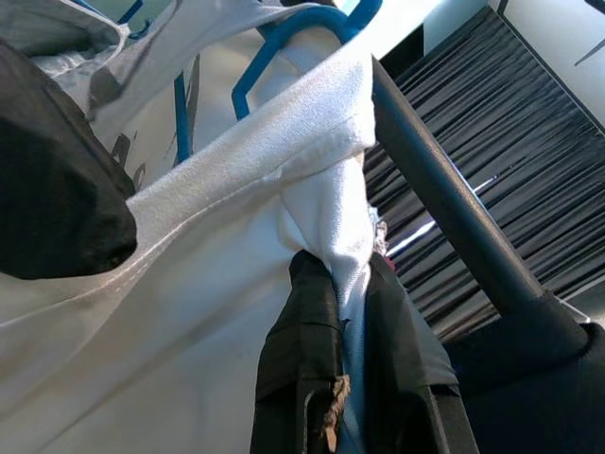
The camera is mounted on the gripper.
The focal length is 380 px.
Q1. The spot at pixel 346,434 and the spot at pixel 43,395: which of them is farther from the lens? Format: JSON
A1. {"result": "spot at pixel 43,395"}

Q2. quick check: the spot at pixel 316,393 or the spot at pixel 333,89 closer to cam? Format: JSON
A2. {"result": "spot at pixel 316,393"}

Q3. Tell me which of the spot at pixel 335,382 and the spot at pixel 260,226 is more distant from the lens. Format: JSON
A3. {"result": "spot at pixel 260,226"}

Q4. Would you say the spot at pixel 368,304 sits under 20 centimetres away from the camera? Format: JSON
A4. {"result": true}

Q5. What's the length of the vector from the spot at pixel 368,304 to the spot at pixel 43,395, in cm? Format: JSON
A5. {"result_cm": 13.5}

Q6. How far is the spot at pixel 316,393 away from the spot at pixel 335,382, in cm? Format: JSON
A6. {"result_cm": 0.4}

